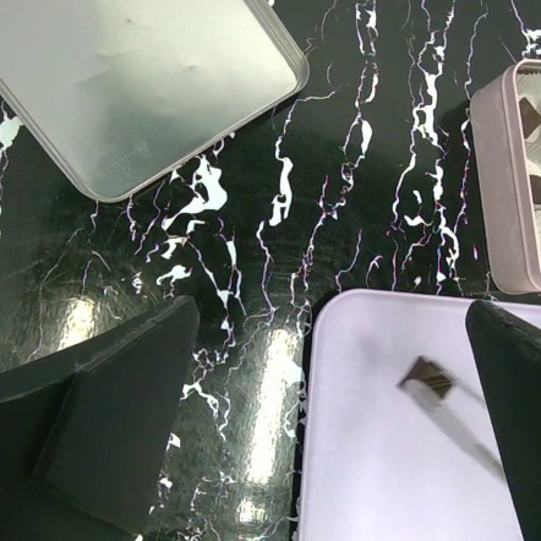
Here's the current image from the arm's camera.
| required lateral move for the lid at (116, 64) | Left. |
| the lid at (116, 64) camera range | 324 mm. |
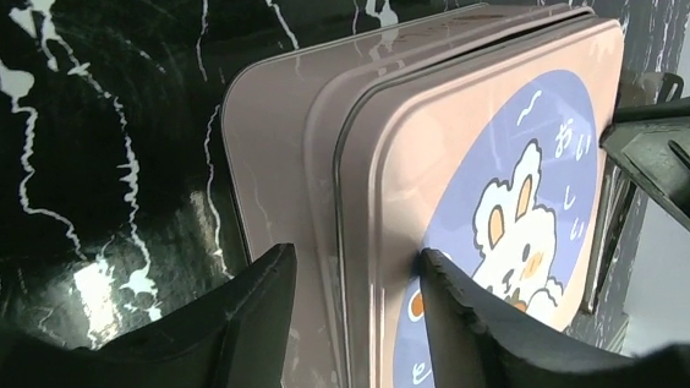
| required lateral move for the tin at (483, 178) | Right. |
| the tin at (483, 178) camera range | 163 mm. |
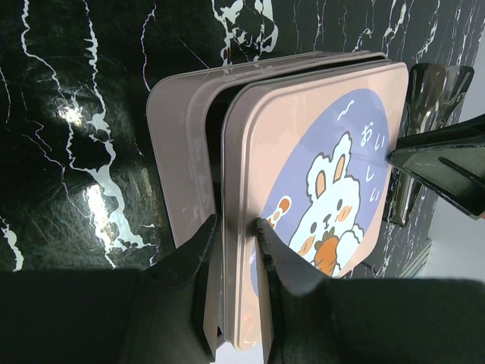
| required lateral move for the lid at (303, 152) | Right. |
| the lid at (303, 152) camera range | 156 mm. |
